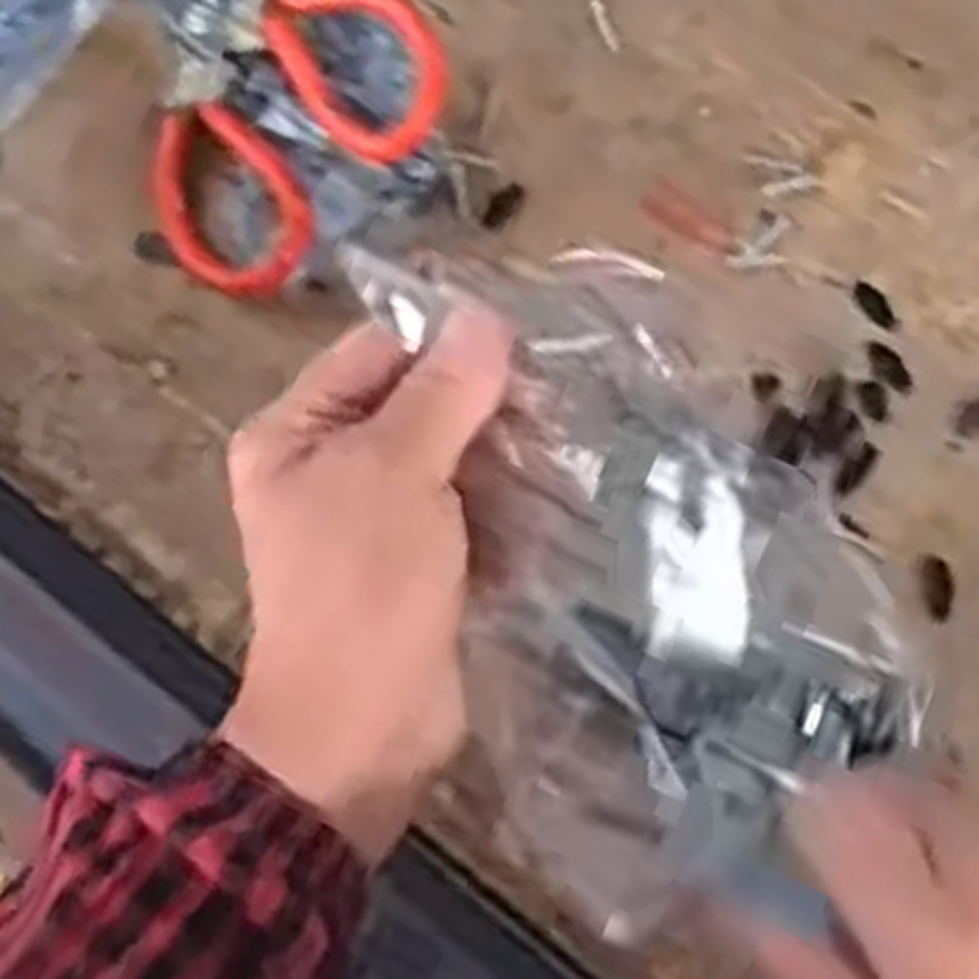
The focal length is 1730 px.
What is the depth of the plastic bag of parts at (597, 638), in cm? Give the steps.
Edge pixels: (610, 256), (806, 937)
Real size ≈ 18.3 cm
Size in the image = √((806 − 610)² + (937 − 256)²) = 709 px
Distance from the camera = focal length × real size ÷ size in the image = 1730 × 18.3 ÷ 709 = 44.7 cm
